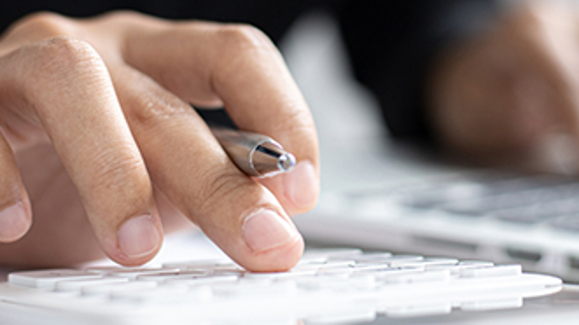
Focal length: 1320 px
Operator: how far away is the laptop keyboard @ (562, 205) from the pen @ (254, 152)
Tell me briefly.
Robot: 16.7 centimetres
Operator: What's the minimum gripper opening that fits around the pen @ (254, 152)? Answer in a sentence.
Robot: I'd say 1.1 centimetres.
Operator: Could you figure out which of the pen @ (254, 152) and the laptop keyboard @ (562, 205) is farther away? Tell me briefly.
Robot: the laptop keyboard
